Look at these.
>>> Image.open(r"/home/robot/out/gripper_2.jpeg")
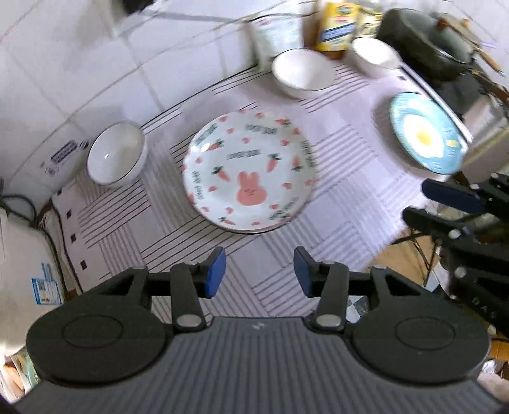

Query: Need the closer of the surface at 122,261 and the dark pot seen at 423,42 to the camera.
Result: the surface at 122,261
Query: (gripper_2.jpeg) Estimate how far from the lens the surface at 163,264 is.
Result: 339 millimeters
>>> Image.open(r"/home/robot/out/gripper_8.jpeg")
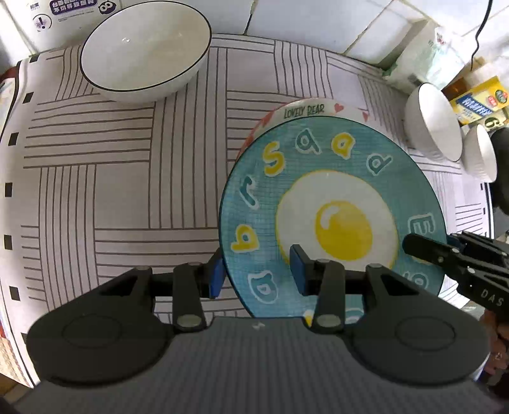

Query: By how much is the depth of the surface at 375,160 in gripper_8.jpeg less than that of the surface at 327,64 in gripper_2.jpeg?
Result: 199 millimeters
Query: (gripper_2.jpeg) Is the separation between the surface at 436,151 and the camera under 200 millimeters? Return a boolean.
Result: false
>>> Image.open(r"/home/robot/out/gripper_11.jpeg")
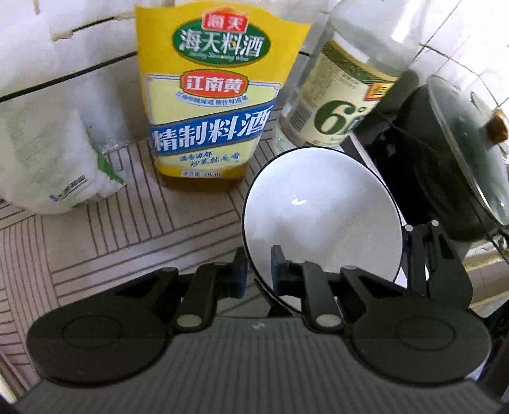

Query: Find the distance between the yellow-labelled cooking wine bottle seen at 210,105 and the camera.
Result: 108 millimeters
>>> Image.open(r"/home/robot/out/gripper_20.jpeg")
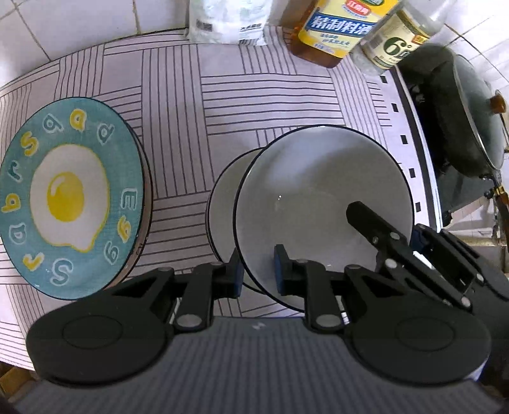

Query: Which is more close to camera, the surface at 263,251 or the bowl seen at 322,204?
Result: the surface at 263,251
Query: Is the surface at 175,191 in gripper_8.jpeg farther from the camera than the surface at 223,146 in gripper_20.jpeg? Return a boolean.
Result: false
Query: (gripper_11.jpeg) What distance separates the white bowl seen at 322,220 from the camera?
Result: 177 millimeters
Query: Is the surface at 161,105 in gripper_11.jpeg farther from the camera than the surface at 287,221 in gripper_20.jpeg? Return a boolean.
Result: false
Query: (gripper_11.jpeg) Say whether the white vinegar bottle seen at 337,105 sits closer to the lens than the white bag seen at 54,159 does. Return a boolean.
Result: false
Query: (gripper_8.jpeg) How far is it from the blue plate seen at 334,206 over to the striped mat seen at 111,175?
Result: 193 millimeters
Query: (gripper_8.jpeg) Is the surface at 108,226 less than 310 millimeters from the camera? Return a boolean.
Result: true
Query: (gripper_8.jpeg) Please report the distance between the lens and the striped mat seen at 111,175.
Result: 183 millimeters
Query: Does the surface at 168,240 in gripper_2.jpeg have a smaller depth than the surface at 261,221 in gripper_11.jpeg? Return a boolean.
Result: false
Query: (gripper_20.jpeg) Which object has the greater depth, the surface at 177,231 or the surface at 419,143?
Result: the surface at 419,143
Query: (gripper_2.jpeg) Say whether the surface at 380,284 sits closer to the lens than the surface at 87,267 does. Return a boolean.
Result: true
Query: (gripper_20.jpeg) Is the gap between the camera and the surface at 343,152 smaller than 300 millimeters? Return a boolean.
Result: true
